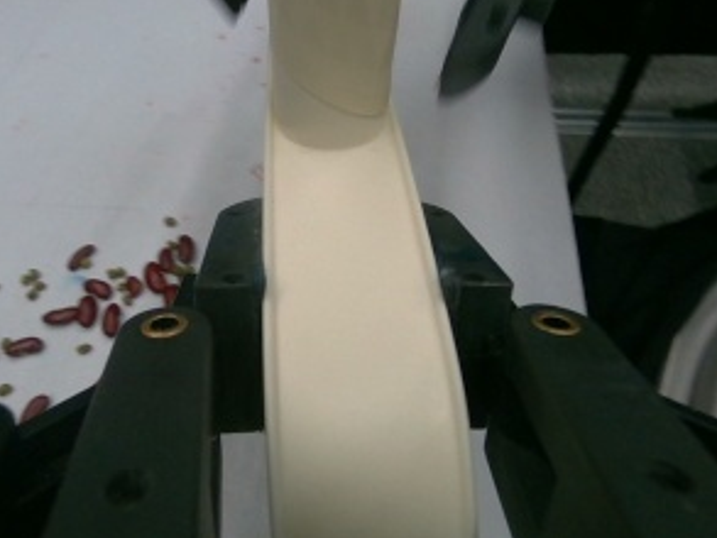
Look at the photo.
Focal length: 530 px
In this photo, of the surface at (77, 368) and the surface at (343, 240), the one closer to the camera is the surface at (343, 240).
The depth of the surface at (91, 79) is 33.3 cm.
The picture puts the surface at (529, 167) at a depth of 27.7 cm.
